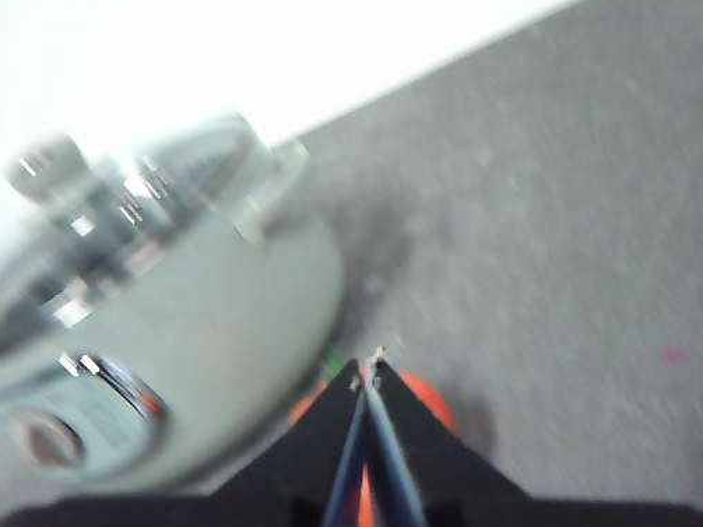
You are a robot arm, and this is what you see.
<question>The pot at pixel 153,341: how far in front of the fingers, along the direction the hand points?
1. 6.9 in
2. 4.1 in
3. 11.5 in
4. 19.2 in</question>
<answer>1</answer>
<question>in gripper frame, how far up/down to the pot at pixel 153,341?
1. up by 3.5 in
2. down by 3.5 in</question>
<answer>2</answer>
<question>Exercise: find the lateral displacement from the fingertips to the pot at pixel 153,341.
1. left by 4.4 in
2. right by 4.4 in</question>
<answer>1</answer>
